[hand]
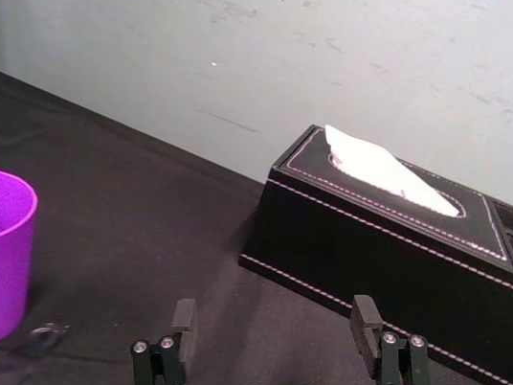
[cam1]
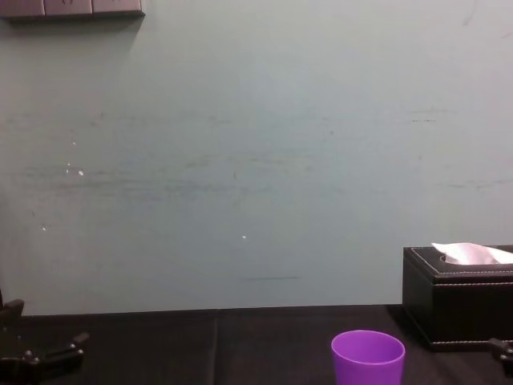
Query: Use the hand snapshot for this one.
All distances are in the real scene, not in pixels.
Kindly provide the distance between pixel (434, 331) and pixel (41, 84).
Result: 35.6 inches
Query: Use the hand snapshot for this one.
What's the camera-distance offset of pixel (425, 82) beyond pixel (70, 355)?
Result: 14.4 inches
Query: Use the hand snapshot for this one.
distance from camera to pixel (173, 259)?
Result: 11.7 inches
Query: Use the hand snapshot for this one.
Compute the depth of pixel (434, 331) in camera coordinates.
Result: 10.7 inches
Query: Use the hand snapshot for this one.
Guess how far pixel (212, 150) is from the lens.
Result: 29.5 inches
